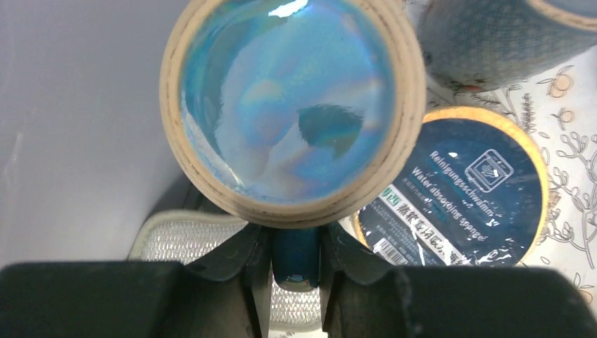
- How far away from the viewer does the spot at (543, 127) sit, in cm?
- 18.4 cm
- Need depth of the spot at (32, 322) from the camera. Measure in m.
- 0.030 m
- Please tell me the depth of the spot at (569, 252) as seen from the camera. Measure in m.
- 0.194 m
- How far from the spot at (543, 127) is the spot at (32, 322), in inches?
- 9.4 in
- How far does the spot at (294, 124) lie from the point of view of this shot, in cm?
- 9.5 cm
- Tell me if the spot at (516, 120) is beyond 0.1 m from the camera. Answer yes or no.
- Yes
